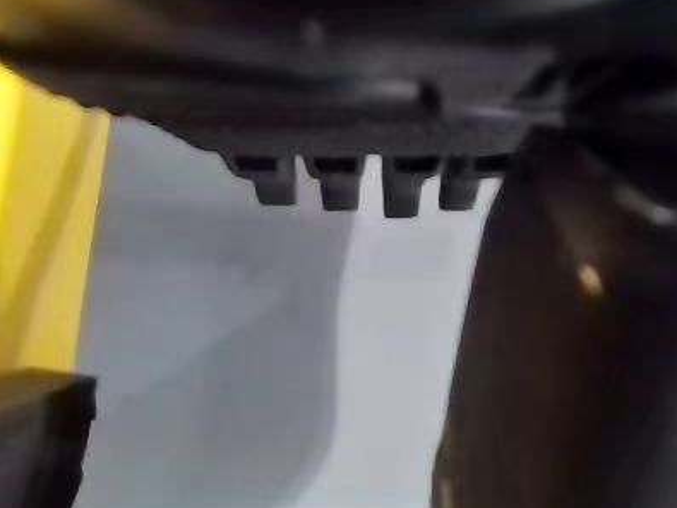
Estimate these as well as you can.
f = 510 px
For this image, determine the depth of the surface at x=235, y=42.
4.8 cm
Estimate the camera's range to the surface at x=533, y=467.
5.9 cm
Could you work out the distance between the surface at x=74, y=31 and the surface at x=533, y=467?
6.6 cm
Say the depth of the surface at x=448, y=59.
4.8 cm
